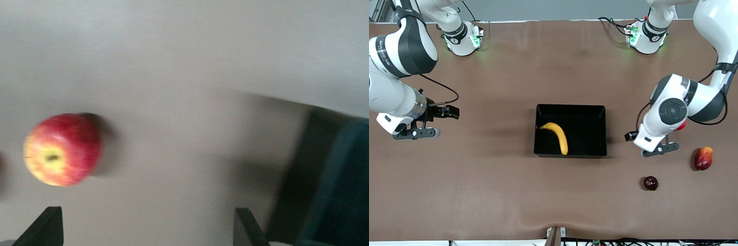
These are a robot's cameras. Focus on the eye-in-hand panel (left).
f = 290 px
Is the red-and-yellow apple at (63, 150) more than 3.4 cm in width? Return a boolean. True
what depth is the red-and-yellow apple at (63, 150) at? 27.8 cm.
